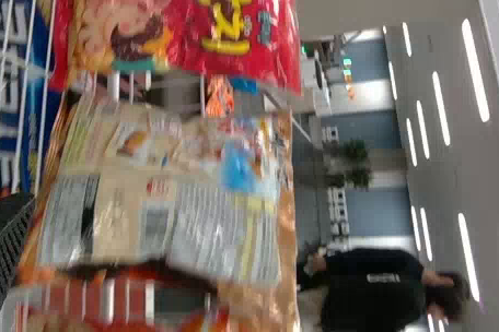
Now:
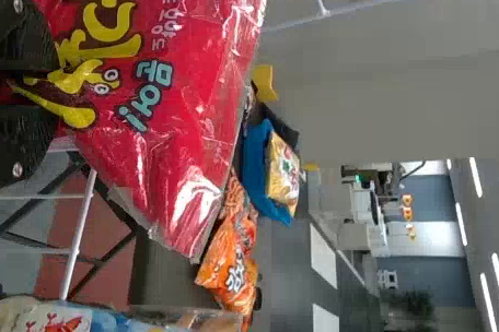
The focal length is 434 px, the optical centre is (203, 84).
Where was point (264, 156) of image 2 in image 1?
hidden
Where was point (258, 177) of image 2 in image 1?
hidden
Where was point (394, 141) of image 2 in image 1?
[339, 16]
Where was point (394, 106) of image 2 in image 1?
out of view
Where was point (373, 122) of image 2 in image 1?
[322, 2]
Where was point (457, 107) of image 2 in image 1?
out of view
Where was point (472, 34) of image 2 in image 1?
out of view
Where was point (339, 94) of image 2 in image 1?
out of view
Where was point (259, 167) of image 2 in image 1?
hidden
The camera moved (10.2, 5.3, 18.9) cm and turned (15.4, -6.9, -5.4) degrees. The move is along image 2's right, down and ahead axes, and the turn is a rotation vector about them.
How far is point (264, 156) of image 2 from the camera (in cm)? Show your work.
In image 1: hidden, so can't triangulate
Depth by eye: about 121.5 cm
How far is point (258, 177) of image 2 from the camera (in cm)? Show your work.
In image 1: hidden, so can't triangulate
Depth by eye: about 118.5 cm
